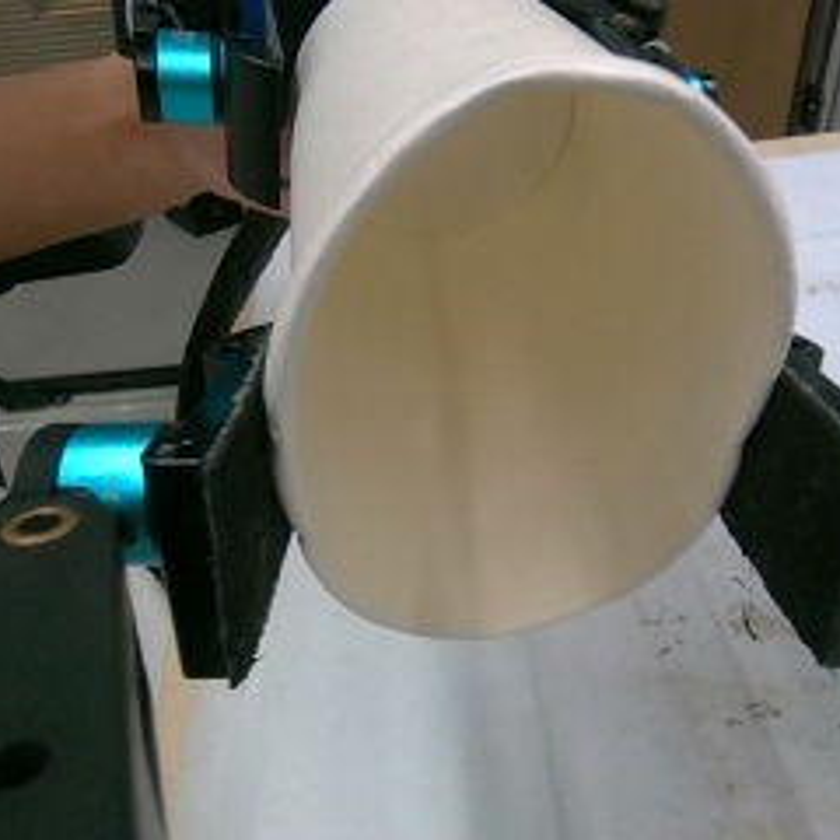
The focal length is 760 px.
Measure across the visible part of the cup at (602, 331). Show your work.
Real size: about 6.1 cm
Edge pixels: (284, 297), (786, 351)
Size in the image = sqrt((786 - 284)^2 + (351 - 297)^2) = 505 px
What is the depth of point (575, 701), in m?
0.22
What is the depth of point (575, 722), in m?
0.21
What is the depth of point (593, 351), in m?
0.14
